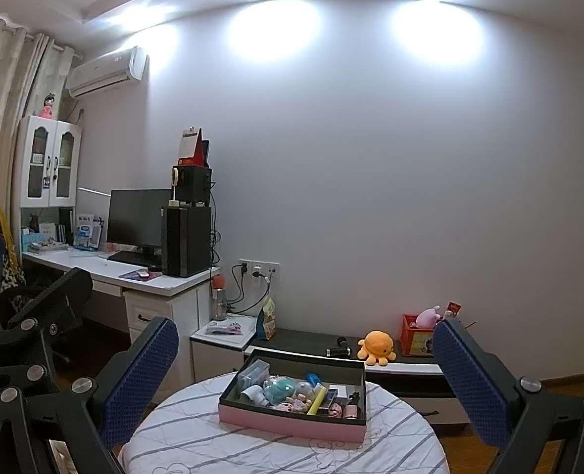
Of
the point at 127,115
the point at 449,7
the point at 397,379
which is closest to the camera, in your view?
the point at 397,379

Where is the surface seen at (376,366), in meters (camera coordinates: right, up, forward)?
(0.391, -0.609, 1.300)

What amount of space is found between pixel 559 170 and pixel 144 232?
2617 millimetres

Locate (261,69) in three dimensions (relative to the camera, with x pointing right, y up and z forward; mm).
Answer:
(-198, 1031, 1672)

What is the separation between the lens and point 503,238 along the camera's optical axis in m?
1.44

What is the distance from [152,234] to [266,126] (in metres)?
0.93

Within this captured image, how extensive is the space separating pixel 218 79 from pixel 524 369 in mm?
2775

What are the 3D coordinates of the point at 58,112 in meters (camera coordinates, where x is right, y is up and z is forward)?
(-2.085, 1.092, 1.947)

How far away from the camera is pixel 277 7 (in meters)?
1.62

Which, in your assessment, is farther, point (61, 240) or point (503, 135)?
point (61, 240)

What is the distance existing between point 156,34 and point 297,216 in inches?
73.49

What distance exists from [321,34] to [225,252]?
4.840ft

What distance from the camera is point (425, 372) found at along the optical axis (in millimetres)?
1221

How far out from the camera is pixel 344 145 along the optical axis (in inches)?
62.92

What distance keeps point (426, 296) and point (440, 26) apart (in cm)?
166.9

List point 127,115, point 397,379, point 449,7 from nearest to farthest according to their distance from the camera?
point 397,379, point 449,7, point 127,115

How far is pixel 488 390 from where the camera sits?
7.7 centimetres

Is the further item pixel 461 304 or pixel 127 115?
pixel 127 115

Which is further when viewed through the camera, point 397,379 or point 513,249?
point 513,249

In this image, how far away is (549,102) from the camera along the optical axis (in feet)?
4.20

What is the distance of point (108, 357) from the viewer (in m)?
1.78

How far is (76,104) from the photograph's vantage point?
2.06 m

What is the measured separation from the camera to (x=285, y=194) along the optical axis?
5.530 ft
